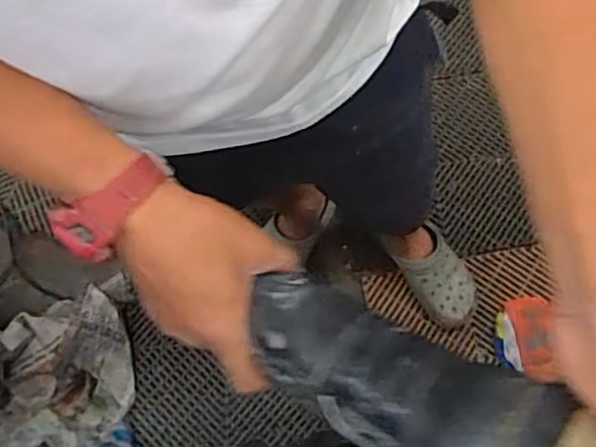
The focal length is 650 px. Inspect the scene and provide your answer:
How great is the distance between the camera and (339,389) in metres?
0.394

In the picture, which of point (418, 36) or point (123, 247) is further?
point (418, 36)

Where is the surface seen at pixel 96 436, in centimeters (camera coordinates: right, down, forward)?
(-39.5, 41.3, 137.7)

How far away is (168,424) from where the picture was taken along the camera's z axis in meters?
1.358

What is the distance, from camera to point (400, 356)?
0.395 m

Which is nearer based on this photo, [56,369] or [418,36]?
[418,36]

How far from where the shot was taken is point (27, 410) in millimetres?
1357

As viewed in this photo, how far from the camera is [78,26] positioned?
0.343 meters

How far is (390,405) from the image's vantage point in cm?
37.6

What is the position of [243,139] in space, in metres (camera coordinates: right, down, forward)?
(-0.048, -0.077, 0.581)

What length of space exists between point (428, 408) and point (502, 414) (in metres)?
0.039

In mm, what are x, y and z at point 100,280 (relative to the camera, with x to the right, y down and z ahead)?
(-415, 114, 1426)

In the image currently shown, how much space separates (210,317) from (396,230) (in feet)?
1.586

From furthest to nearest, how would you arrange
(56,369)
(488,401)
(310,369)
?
(56,369) > (310,369) > (488,401)

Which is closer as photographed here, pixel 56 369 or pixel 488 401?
pixel 488 401

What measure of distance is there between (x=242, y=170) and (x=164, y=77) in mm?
330

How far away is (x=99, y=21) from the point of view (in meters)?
0.342

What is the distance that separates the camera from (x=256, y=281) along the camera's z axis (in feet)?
1.462

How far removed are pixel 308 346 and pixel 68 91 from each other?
0.692 ft

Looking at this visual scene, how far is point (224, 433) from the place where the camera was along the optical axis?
4.405ft

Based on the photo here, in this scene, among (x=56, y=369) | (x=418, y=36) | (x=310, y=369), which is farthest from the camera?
(x=56, y=369)

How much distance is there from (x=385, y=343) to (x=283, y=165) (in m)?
0.334

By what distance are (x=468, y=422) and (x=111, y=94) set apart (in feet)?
0.923
